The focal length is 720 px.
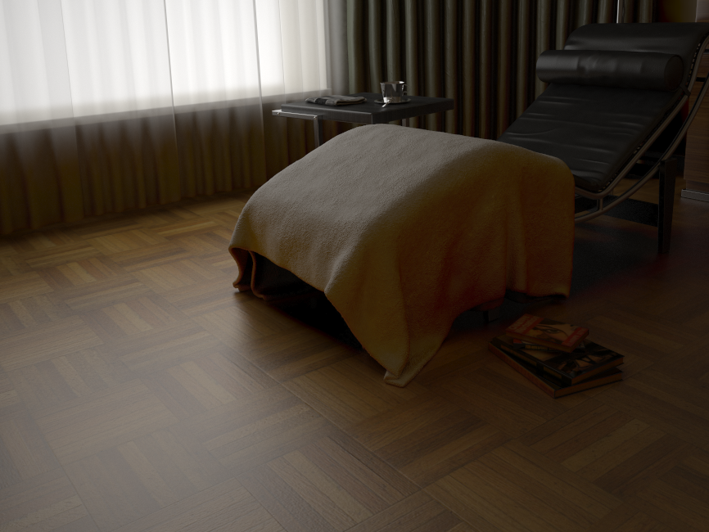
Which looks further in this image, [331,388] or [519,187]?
[519,187]

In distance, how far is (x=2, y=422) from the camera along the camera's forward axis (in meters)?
1.69

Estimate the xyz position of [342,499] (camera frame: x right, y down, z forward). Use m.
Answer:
(-0.02, 0.43, 1.40)

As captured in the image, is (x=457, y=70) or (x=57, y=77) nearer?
(x=57, y=77)

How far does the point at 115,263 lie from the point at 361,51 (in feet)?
5.79

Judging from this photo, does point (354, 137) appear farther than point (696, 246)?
No

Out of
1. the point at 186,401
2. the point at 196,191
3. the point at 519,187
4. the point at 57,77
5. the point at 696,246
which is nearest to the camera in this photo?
the point at 186,401

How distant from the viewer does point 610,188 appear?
236 cm

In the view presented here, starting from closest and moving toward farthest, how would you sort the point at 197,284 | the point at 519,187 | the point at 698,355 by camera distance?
1. the point at 698,355
2. the point at 519,187
3. the point at 197,284

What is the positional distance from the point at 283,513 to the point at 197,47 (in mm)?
2458

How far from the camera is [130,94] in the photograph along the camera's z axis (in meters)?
3.12

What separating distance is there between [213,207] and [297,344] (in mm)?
1580

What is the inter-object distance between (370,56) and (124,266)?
177 centimetres

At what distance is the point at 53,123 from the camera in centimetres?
298

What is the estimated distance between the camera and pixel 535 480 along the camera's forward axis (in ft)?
4.70

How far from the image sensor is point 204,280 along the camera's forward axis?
2.51 meters

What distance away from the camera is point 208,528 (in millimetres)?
1339

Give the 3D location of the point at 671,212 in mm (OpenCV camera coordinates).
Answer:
(1132, -192, 2576)

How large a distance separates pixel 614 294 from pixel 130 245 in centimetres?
183

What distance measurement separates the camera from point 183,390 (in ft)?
5.91

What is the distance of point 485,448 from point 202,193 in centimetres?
234

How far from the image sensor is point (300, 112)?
9.40 ft

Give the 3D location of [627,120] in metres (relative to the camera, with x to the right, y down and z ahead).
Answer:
(0.96, -0.51, 2.50)
